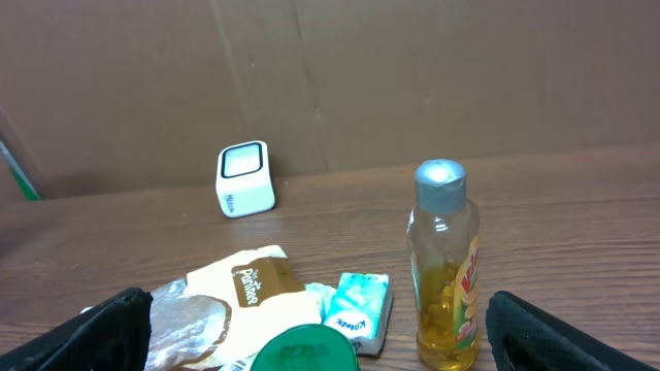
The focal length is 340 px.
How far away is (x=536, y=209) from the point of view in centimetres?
41.8

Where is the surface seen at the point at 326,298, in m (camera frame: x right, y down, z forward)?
(-0.001, 0.108, 0.315)

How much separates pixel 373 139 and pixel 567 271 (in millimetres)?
367

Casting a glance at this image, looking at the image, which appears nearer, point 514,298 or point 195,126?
point 514,298

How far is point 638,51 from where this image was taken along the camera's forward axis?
468mm

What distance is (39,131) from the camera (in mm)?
787

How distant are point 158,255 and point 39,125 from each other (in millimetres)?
562

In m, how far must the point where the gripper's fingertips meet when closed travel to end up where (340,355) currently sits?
0.113

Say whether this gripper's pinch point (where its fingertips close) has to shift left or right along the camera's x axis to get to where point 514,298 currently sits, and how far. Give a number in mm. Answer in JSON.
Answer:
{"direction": "right", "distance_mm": 48}

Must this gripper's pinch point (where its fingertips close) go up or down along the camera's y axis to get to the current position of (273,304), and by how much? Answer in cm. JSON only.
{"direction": "down", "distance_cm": 7.5}

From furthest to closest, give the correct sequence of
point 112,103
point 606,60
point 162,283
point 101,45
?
point 112,103 → point 101,45 → point 606,60 → point 162,283

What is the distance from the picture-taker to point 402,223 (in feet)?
1.475

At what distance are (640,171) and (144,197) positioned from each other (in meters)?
0.873

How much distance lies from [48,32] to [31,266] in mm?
457

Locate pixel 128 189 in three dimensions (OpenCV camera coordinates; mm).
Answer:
(-483, 13, 809)

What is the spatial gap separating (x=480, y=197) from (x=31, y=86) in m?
0.934

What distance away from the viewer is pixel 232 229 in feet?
1.726

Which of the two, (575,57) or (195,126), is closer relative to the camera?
(575,57)

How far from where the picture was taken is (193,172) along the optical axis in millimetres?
737

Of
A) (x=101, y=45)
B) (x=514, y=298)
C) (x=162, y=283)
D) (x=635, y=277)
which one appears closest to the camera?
(x=514, y=298)

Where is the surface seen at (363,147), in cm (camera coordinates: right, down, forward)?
(6.8, -6.7, 62.2)

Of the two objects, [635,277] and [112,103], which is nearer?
[635,277]

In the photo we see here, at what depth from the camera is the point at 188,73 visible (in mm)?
631

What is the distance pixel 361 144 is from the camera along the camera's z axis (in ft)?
2.038

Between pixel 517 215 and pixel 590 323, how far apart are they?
6.49 inches

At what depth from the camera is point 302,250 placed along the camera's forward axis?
17.24 inches

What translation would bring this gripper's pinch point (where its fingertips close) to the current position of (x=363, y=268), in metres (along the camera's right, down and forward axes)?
(0.042, 0.062, 0.288)
